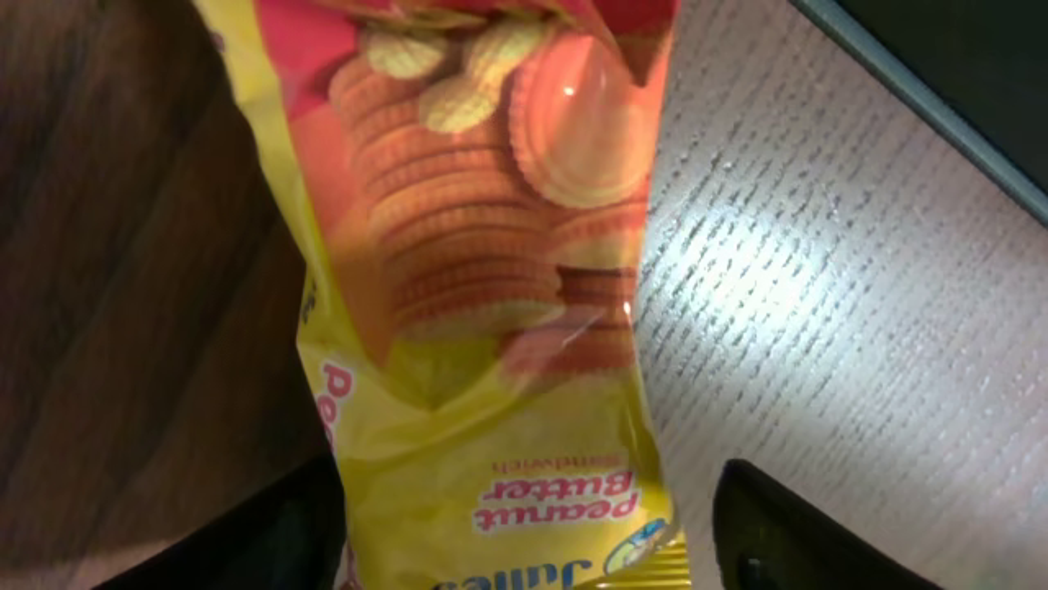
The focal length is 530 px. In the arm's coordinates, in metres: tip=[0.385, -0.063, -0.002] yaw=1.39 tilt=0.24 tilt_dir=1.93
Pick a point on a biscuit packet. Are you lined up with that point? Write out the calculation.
Biscuit packet: at (488, 287)
Where the gripper would land: (523, 483)
Error right in the picture ≈ -0.008 m
Error up in the picture ≈ 0.043 m
Picture right, in the arm's axes = (cos(yaw), sin(yaw)) = (cos(1.39), sin(1.39)) = (0.180, 0.984)
Picture up, in the arm's axes = (-sin(yaw), cos(yaw)) = (-0.984, 0.180)
Move = error right × picture right + error up × picture up = -0.008 × (0.180, 0.984) + 0.043 × (-0.984, 0.180) = (-0.044, 0.000) m
New position = tip + move = (0.385, -0.063) + (-0.044, 0.000) = (0.341, -0.063) m
Length of the move = √((-0.044)² + 0.000²) = 0.044 m
Lined up (within 0.02 m)? 0.044 ≥ 0.02, so no
